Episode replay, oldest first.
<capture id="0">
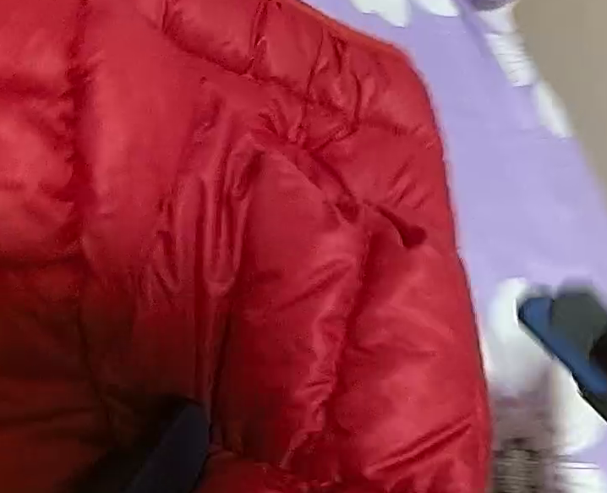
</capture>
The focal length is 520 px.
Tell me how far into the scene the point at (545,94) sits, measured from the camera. 52.0 centimeters
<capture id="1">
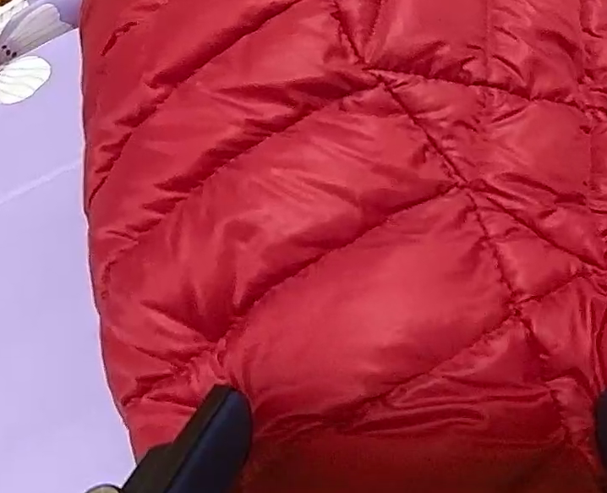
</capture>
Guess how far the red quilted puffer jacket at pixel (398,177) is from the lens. 12.7 centimeters
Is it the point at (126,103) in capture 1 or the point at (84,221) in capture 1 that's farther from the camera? the point at (84,221) in capture 1
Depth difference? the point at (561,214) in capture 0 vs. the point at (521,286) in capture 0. 6.0 centimeters
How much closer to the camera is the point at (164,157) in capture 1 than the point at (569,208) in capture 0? 28.0 centimeters
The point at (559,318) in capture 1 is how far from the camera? 10.9 centimeters
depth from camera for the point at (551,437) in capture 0 31.1 centimeters
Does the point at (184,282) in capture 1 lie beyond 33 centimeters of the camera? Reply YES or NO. NO
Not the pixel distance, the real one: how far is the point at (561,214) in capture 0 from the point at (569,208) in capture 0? 2.2 centimeters
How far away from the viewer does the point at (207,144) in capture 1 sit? 14.5 centimeters
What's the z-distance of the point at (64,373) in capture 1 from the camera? 23.3 centimeters
